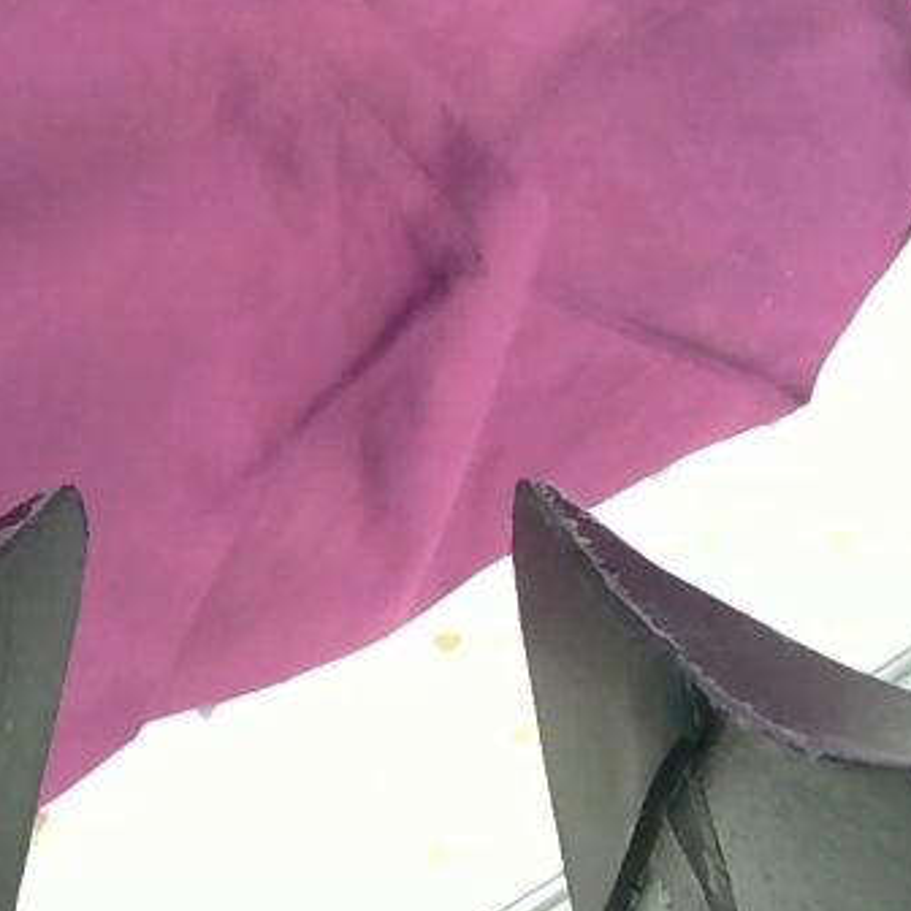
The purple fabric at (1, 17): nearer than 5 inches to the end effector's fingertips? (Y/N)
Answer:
N
